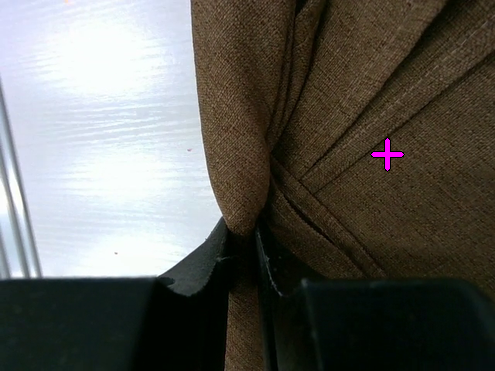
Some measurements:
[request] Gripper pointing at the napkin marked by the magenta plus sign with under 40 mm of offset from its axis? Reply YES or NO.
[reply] NO.
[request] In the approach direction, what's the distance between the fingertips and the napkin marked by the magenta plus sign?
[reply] 6 mm.
